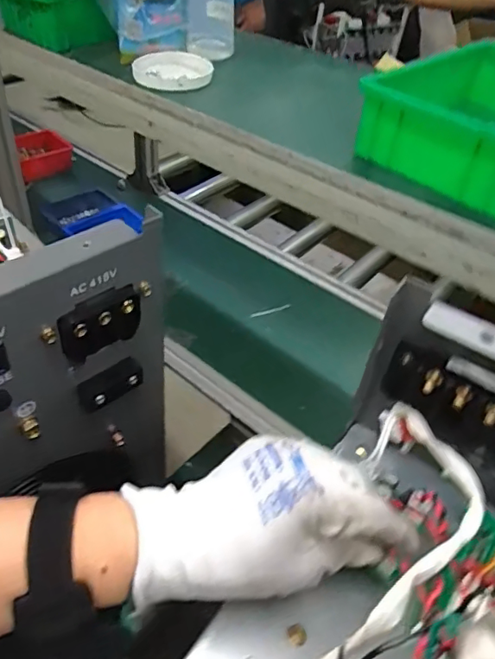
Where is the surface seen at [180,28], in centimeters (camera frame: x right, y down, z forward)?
(-8.7, -38.7, 65.9)

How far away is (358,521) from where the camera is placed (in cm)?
27.1

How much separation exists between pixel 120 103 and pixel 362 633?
0.656 metres

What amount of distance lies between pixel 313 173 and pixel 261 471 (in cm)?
34.0

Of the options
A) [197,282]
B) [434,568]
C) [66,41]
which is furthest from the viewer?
[197,282]

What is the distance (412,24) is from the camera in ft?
5.836

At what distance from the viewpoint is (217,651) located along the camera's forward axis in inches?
11.87

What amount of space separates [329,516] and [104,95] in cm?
63.3

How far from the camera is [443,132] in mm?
473

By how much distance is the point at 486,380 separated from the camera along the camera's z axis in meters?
0.336

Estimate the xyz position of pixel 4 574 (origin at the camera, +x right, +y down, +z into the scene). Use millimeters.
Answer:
(-111, 111, 238)

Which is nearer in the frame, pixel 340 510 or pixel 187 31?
pixel 340 510

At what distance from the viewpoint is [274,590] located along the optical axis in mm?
274

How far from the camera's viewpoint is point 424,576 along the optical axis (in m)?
0.249

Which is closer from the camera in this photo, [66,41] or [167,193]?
[66,41]

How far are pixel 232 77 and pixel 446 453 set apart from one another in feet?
1.844

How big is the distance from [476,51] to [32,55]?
24.06 inches

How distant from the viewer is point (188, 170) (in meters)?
1.430

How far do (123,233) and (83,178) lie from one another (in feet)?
3.600

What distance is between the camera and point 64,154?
1253 millimetres

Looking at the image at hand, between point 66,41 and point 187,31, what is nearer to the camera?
point 187,31

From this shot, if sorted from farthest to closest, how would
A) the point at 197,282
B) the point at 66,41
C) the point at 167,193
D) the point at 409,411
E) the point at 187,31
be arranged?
the point at 167,193 → the point at 197,282 → the point at 66,41 → the point at 187,31 → the point at 409,411

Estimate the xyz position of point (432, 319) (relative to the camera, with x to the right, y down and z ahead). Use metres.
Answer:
(0.105, -0.006, 0.310)
